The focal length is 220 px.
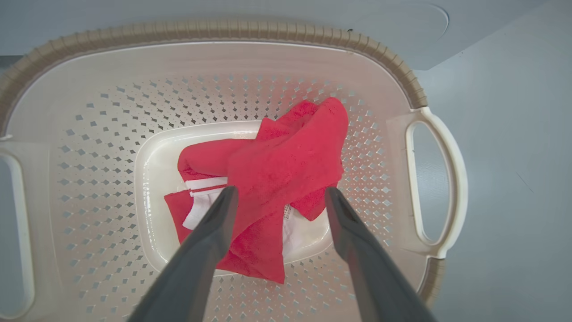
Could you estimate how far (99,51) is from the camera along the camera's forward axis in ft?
0.414

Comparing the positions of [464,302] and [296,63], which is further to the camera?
[464,302]

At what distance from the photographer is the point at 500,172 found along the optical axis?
1.134ft

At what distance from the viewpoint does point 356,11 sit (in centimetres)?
18.7

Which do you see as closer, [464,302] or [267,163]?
[267,163]

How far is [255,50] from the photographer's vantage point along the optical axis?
152mm

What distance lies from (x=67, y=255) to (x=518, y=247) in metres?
0.588

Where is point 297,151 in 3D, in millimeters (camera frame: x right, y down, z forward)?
(9, -4, 166)

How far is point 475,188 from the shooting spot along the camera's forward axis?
1.087ft

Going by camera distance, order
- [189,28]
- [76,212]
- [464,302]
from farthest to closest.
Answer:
[464,302], [76,212], [189,28]

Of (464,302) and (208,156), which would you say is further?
(464,302)

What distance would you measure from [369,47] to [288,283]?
8.34 inches

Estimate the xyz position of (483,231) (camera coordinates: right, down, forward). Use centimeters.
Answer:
(30.5, 11.5, 32.8)

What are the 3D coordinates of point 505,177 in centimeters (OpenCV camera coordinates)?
(36.0, 3.4, 34.7)

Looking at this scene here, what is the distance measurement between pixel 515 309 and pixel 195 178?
0.527m

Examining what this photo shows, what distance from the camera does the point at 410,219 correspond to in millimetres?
150

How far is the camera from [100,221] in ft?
0.657

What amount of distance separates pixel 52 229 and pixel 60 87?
0.351 ft

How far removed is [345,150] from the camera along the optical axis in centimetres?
21.0

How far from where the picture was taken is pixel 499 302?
32.4 cm

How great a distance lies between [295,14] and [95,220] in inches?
10.14

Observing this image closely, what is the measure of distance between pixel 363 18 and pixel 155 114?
216mm

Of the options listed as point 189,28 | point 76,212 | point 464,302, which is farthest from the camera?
point 464,302
